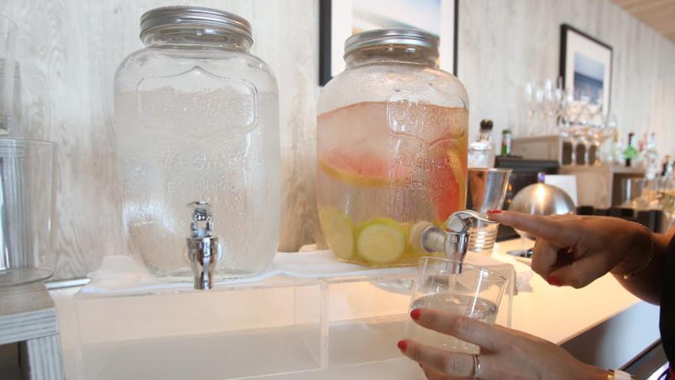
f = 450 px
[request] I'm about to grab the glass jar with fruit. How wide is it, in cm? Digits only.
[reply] 20.6
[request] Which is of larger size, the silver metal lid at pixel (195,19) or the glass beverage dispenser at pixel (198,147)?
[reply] glass beverage dispenser
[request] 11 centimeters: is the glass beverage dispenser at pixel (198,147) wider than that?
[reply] yes
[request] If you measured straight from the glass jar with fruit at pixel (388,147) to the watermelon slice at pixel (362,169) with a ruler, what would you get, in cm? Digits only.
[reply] 4.6
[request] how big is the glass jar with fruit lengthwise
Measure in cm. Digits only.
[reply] 32.9
